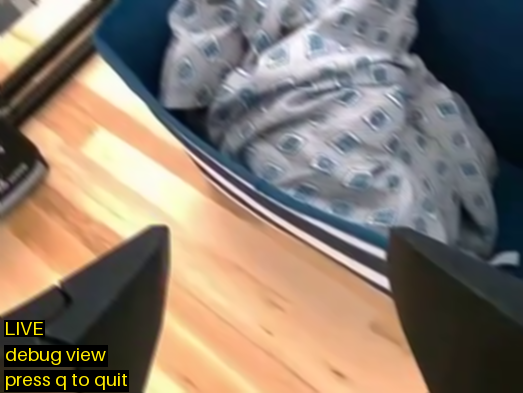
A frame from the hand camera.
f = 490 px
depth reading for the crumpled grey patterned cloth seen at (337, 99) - 36.8 centimeters.
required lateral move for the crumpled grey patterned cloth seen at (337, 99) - Right.
